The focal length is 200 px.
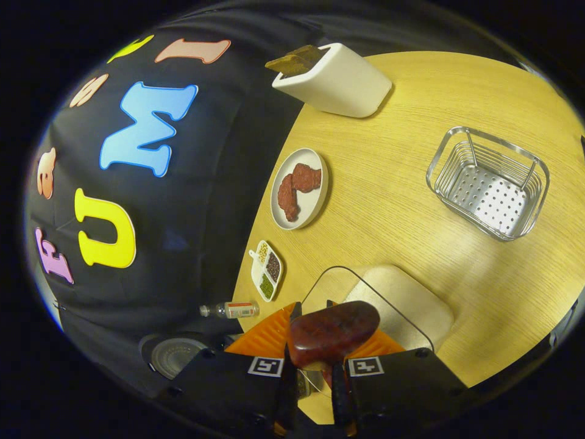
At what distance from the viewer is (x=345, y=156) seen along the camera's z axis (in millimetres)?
354

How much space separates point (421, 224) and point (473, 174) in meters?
0.105

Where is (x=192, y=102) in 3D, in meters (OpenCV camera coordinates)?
(-0.366, -0.461, 0.497)

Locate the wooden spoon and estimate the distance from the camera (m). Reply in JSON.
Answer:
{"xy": [334, 332], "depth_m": 0.068}

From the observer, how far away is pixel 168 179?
0.581 m

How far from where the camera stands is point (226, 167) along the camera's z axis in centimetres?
66.7

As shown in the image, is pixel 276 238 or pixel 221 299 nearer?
pixel 276 238

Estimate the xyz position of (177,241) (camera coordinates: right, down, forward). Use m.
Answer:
(-0.459, 0.093, 0.677)

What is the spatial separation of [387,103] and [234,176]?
0.576 meters

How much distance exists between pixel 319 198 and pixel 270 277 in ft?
0.943

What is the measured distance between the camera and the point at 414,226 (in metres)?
0.223

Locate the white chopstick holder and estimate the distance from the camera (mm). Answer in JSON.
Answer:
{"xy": [337, 79], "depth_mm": 213}

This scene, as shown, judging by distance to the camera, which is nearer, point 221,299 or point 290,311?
point 290,311

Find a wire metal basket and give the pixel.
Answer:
(487, 183)

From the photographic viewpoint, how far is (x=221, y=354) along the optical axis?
0.204 ft

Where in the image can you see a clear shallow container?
[404,299]

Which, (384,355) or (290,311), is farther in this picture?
(290,311)

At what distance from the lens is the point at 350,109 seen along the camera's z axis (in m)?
0.273

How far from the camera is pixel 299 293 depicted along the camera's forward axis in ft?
1.370

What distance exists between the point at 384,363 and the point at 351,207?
29.5 centimetres

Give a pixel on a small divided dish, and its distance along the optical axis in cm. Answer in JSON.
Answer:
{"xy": [266, 269], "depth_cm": 53.1}

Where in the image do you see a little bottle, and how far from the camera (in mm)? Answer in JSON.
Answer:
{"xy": [231, 310], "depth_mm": 543}

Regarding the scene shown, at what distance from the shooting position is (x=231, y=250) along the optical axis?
2.635 feet
